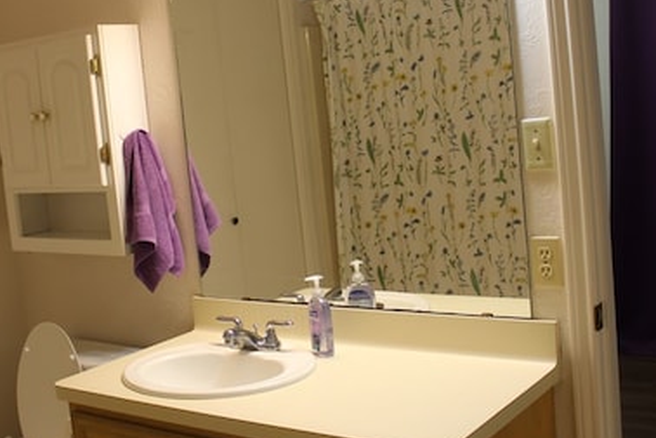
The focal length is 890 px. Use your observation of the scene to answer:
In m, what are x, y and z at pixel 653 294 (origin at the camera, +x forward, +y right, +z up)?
(4.25, 1.54, -0.36)

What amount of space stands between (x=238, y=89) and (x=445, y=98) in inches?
24.9

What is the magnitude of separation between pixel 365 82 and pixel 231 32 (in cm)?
45

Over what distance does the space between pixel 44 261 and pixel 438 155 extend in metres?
1.51

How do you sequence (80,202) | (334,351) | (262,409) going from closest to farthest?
(262,409)
(334,351)
(80,202)

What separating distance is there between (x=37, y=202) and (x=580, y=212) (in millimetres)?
1789

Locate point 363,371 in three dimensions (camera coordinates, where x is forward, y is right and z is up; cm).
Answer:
(204, 8, -34)

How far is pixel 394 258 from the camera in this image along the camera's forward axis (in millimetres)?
2207

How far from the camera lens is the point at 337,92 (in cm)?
222

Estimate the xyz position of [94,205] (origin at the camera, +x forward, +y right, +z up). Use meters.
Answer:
(2.81, -0.74, 0.04)

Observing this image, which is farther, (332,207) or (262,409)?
(332,207)

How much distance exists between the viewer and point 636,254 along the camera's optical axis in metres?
4.28

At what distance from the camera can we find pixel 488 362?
2.01m

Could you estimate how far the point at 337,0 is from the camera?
2.18 m

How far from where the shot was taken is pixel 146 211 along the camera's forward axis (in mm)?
2465

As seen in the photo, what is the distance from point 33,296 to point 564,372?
184 cm

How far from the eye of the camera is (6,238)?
9.83 feet

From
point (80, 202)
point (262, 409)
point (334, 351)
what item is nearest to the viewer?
point (262, 409)

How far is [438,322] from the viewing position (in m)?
2.12

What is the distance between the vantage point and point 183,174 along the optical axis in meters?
2.55

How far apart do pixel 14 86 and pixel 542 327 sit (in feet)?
5.56

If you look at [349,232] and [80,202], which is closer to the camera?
[349,232]

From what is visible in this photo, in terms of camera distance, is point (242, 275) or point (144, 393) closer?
point (144, 393)
